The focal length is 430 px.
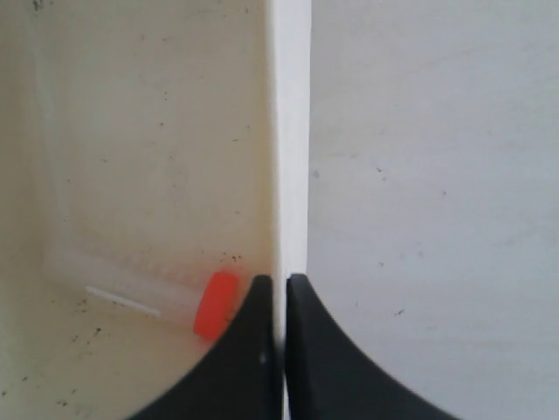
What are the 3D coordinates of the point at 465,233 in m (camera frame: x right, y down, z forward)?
(0.107, 0.024, 0.248)

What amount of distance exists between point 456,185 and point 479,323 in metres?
0.086

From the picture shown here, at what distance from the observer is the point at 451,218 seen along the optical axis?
0.248 metres

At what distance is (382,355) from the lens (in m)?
0.280

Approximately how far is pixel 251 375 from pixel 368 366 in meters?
0.020

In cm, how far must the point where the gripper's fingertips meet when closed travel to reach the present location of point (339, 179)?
14.8

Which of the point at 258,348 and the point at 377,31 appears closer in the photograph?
the point at 258,348

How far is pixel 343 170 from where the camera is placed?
0.256 m

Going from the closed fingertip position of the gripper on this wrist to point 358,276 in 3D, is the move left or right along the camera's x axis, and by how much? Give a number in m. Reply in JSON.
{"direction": "right", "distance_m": 0.051}

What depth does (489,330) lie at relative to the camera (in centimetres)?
25.7

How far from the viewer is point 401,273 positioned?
26.4 cm

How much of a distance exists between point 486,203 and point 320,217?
0.093 metres

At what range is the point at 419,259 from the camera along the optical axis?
259 millimetres

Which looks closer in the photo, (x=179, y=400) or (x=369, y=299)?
(x=179, y=400)

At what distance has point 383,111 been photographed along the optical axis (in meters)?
0.242

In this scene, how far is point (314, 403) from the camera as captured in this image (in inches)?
2.44

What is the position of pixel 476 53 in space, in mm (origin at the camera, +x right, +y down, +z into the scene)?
(102, -71, 224)

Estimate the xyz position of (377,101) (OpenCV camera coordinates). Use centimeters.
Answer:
(5.5, -5.0, 24.1)

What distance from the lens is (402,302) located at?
268mm

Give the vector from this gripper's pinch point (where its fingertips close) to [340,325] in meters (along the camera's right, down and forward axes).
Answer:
(0.041, 0.056, 0.164)

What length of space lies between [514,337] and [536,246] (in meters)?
0.058

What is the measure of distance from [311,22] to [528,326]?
0.701 ft

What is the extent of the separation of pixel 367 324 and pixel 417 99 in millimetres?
143

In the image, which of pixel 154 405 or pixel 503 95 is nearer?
pixel 154 405

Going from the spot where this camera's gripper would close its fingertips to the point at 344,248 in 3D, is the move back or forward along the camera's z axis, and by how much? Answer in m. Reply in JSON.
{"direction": "forward", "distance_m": 0.151}
